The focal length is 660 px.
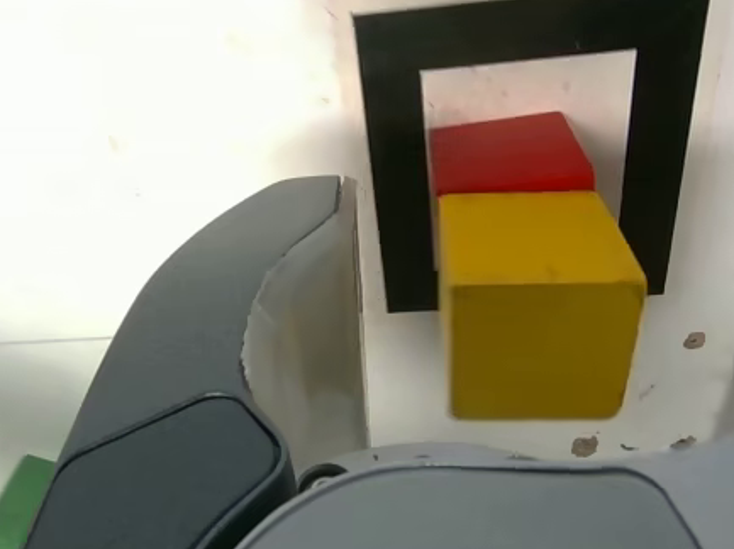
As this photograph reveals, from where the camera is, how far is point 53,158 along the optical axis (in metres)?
0.211

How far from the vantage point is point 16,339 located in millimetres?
257

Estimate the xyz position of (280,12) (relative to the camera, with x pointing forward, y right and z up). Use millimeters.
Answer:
(183, -24, 74)

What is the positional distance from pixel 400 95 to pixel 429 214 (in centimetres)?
4.2

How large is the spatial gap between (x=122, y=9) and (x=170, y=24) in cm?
1.4

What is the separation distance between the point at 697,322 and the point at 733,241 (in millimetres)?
35

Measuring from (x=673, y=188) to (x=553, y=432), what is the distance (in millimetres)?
115

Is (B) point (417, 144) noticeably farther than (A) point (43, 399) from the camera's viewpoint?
No

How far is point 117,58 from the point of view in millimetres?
192

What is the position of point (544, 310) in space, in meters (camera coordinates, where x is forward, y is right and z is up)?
(0.138, 0.037, -0.007)

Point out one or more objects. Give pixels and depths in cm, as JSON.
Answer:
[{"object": "green cube", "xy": [12, 521], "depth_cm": 27.2}, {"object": "yellow cube", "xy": [539, 299], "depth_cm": 13.7}, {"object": "red cube", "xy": [507, 153], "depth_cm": 18.1}]

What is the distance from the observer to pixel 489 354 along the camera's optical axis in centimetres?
14.3

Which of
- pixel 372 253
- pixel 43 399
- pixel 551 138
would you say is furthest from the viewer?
pixel 43 399

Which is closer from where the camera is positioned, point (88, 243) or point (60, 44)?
point (60, 44)

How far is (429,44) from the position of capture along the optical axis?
18.7 centimetres

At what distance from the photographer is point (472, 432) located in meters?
0.279

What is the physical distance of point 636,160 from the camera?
0.206 m

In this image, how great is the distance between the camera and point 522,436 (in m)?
0.279
